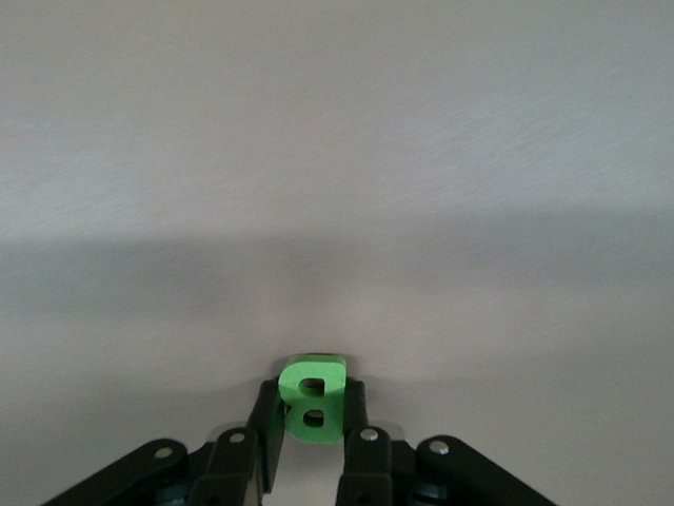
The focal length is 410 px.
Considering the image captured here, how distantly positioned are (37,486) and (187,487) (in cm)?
11.2

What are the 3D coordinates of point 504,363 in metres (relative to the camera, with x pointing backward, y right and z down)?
(-0.164, 0.067, 0.044)

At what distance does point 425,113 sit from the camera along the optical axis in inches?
6.06

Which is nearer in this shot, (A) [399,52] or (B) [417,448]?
(B) [417,448]

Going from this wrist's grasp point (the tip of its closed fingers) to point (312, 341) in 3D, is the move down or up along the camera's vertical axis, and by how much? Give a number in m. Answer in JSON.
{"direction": "up", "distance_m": 0.025}

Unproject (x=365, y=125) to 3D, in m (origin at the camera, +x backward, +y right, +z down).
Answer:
(-0.154, 0.010, -0.049)

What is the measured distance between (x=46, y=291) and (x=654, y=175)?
0.797 feet

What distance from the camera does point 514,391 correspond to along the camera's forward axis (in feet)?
0.54

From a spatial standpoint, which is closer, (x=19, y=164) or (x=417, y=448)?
(x=417, y=448)

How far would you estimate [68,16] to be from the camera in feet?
0.49

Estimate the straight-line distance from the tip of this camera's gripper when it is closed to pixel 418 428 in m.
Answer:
0.04

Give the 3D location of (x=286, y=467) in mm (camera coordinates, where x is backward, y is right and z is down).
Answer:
(-168, -22, 88)

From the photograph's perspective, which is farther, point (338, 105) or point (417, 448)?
point (338, 105)

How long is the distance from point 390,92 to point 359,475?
0.419 ft

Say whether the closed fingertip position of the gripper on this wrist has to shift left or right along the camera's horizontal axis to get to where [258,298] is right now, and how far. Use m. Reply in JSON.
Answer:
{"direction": "left", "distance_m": 0.021}

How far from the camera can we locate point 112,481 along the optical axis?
98mm

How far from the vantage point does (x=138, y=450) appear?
0.11 metres

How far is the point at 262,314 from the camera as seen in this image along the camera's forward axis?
0.16m

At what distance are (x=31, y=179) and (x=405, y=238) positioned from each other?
0.479ft

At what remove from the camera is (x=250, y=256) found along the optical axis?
158 millimetres

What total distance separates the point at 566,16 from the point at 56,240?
0.21 metres

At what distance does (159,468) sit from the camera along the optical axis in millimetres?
102

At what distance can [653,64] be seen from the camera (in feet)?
0.51

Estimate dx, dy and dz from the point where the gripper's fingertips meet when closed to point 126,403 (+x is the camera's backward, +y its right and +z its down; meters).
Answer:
(0.000, -0.076, 0.001)

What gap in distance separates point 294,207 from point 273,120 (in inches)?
1.31
